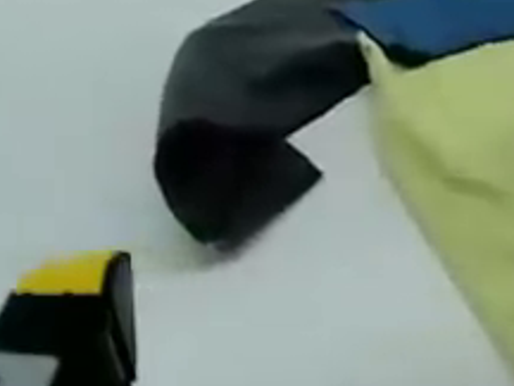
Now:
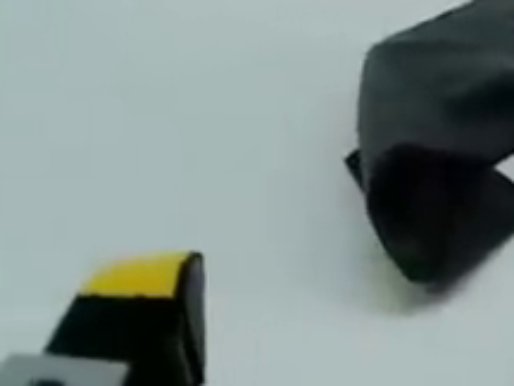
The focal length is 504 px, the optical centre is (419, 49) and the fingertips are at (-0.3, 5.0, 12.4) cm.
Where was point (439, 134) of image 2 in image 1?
[231, 110]
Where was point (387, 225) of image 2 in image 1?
[175, 192]
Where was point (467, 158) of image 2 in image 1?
[257, 132]
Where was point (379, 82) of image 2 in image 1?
[187, 64]
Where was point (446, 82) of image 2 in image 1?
[249, 62]
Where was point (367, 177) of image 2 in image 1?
[155, 151]
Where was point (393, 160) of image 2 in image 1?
[179, 135]
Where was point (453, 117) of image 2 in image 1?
[251, 94]
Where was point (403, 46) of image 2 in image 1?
[217, 30]
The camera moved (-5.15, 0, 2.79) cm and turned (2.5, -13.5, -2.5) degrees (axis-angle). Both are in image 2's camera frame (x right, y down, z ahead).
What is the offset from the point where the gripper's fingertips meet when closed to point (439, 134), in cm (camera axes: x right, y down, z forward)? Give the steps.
Match in image 1: (231, 110)
Lens distortion: too large to triangulate
Depth ≈ 24.5 cm
Right of the camera = (x - centre x) * depth / focal length = (439 - 419) * 24.5 / 504 = 1.0 cm
Down from the camera = (y - centre y) * depth / focal length = (134 - 49) * 24.5 / 504 = 4.1 cm
Offset = (right, down, depth) - fingertips = (1.0, 4.1, 24.5) - (-0.3, 5.0, 12.4) = (1.3, -0.9, 12.1) cm
Would the fingertips close on that exact spot? no
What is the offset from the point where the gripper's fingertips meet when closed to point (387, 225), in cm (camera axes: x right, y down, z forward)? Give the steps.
Match in image 1: (175, 192)
Lens distortion: too large to triangulate
Depth ≈ 19.3 cm
Right of the camera ≈ -1.3 cm
Down from the camera ≈ 7.0 cm
Offset = (right, down, depth) - fingertips = (-1.3, 7.0, 19.3) - (-0.3, 5.0, 12.4) = (-1.0, 2.0, 6.9) cm
Would the fingertips close on that exact spot? no
